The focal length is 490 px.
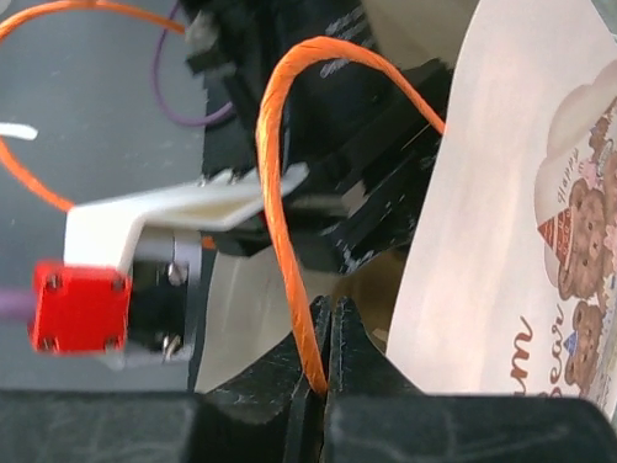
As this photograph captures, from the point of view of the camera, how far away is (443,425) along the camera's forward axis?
3.2 cm

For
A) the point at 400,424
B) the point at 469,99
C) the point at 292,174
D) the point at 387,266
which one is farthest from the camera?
the point at 387,266

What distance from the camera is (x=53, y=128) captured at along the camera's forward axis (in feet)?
1.889

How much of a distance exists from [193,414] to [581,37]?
0.609 feet

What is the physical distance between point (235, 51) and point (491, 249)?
101 millimetres

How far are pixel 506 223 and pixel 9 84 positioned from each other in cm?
64.1

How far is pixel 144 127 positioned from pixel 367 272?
1.192 ft

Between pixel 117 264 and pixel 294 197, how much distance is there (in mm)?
52

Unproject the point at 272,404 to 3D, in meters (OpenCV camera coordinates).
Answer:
(-0.005, 0.025, 0.070)

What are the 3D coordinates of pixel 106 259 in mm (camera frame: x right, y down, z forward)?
(-53, 7, 133)

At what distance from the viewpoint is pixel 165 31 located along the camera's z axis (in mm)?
536

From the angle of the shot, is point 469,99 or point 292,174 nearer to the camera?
point 469,99

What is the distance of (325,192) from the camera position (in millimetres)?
142

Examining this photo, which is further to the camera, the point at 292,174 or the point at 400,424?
the point at 292,174

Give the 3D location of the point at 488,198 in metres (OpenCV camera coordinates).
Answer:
(0.054, -0.010, 0.143)

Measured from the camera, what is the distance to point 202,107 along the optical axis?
20.07 inches

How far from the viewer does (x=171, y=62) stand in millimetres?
530

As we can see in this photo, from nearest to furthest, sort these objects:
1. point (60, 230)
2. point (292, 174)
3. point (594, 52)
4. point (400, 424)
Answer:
point (400, 424) < point (292, 174) < point (594, 52) < point (60, 230)

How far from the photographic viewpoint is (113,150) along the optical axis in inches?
21.36

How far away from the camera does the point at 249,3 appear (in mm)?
143

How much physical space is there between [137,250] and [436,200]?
0.266 ft

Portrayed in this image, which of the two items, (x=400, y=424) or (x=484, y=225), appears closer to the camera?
(x=400, y=424)

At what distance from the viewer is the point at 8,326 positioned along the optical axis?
56.3 centimetres
